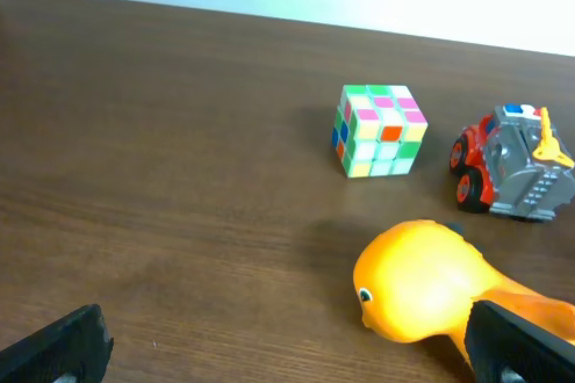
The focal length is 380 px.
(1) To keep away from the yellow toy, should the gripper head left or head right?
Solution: Left
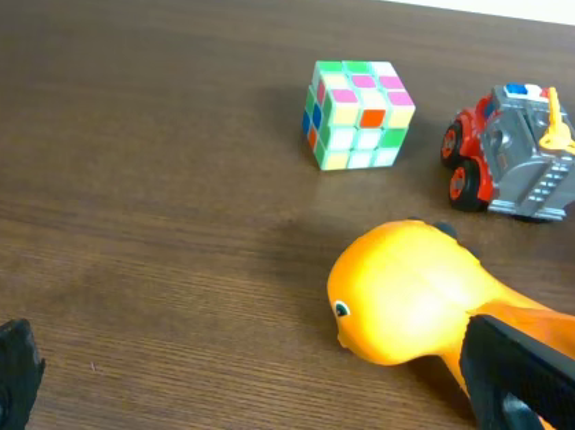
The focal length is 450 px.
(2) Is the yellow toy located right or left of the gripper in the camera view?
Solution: Right
